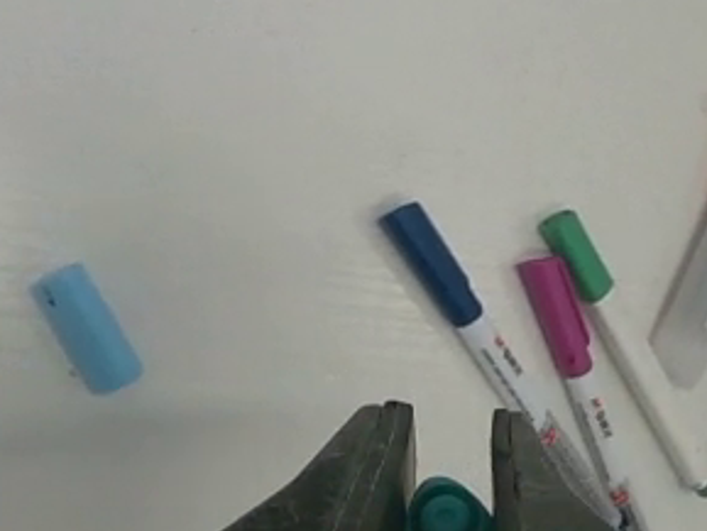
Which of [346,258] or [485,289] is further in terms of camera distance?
[485,289]

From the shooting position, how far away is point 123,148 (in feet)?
0.804

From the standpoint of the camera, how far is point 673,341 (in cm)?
32.7

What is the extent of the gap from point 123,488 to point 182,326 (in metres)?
0.042

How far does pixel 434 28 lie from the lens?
0.958 ft

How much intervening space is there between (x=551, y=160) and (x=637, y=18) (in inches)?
2.69

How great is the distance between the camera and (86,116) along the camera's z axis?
0.241m

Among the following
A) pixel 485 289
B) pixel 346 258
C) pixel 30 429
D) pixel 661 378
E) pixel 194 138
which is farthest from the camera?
pixel 661 378

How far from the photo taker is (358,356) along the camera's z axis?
0.275 meters

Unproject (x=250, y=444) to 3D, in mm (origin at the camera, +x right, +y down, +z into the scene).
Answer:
(-27, 47, 257)

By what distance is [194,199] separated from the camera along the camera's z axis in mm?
253

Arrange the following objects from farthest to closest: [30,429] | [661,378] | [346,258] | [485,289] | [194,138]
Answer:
[661,378]
[485,289]
[346,258]
[194,138]
[30,429]

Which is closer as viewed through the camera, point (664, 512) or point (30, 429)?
point (30, 429)

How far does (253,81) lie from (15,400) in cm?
10.0

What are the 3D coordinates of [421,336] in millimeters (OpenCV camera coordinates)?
(21, 21, 285)

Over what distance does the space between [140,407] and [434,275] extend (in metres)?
0.089

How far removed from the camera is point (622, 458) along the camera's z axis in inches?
12.31

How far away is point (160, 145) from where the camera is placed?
0.819 feet

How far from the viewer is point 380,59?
282 millimetres

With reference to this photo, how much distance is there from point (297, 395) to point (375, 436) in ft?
0.463

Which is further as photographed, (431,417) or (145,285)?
(431,417)

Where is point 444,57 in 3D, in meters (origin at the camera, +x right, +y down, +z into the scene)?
(0.028, -0.063, 0.293)

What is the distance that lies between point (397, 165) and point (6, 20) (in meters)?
0.108
